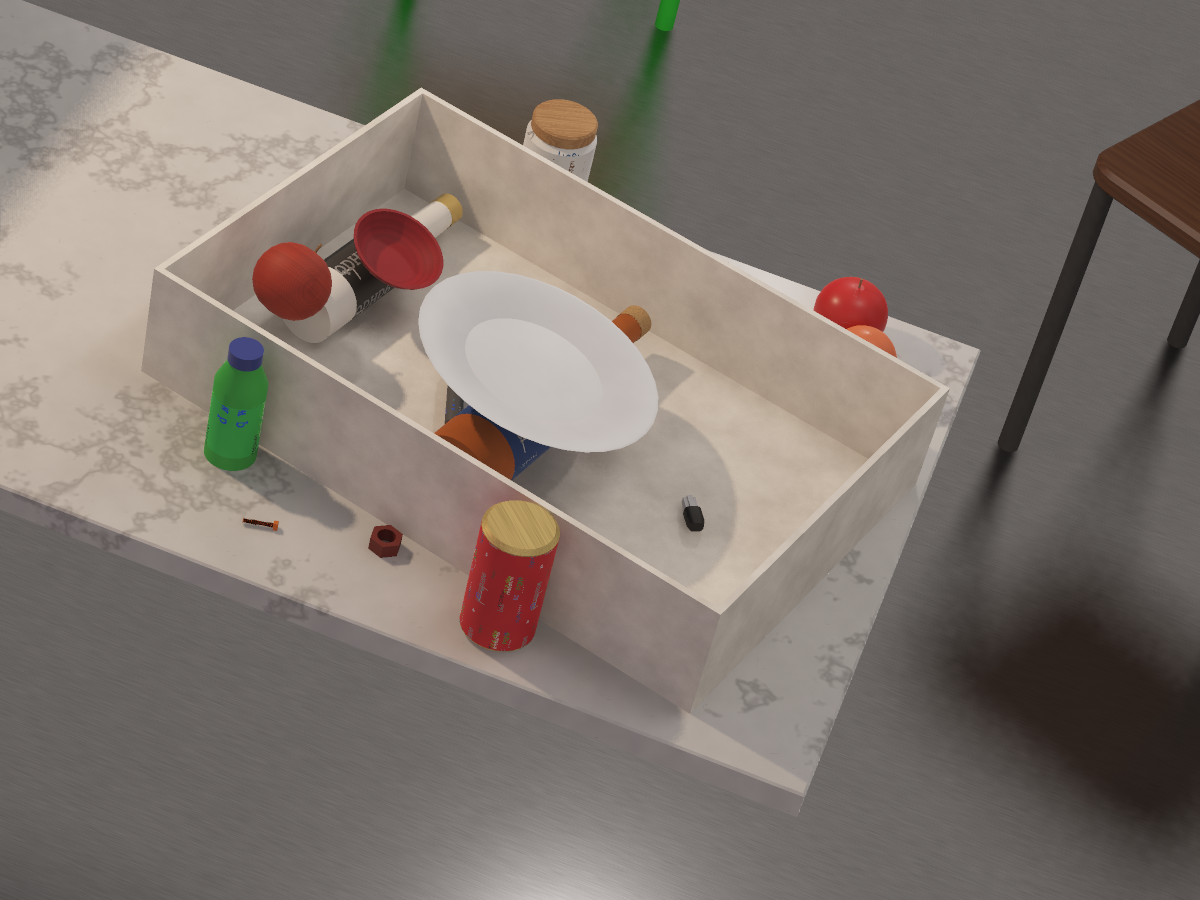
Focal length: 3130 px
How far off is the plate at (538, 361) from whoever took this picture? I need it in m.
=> ~2.79m.
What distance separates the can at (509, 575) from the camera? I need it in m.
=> ~2.58m.
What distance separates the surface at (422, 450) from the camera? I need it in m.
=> ~2.66m.
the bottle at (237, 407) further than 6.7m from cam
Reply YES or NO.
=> NO.
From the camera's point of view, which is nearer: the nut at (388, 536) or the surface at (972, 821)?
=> The nut at (388, 536).
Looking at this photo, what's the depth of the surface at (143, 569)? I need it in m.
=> ~3.60m.
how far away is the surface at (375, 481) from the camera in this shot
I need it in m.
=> ~2.72m.
